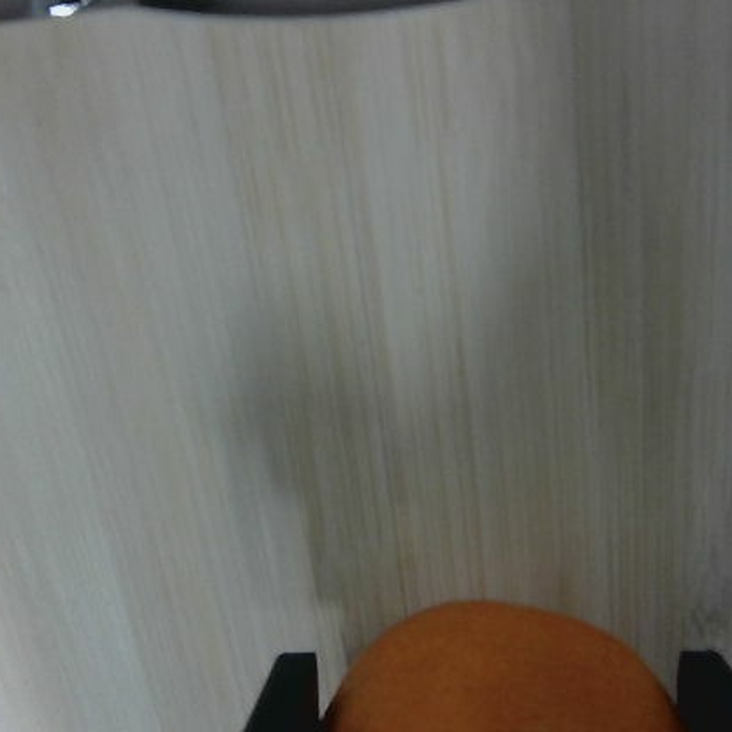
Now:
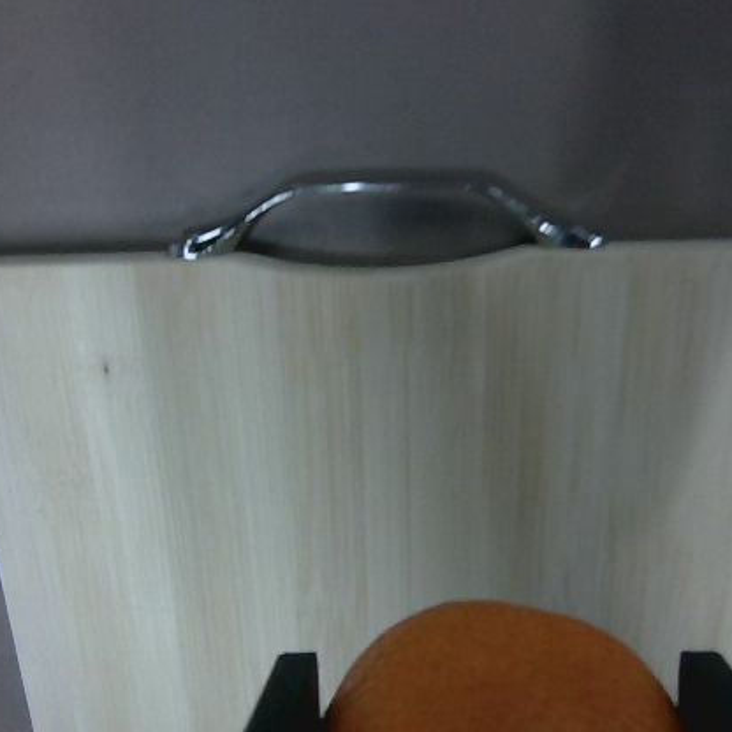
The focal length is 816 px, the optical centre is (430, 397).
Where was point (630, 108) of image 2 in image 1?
out of view
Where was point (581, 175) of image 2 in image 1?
out of view
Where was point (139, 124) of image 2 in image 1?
out of view
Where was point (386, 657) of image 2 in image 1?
moved
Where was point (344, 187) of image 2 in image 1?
out of view
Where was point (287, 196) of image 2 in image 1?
out of view
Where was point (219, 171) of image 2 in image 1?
out of view
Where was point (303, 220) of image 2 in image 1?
out of view
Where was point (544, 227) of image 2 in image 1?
out of view
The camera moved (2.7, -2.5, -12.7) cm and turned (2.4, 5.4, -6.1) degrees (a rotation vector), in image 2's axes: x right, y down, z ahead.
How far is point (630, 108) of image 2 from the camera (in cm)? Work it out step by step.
In image 1: out of view, so can't triangulate
Depth ≈ 25.3 cm
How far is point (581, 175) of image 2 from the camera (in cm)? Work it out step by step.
In image 1: out of view, so can't triangulate
Depth ≈ 25.9 cm
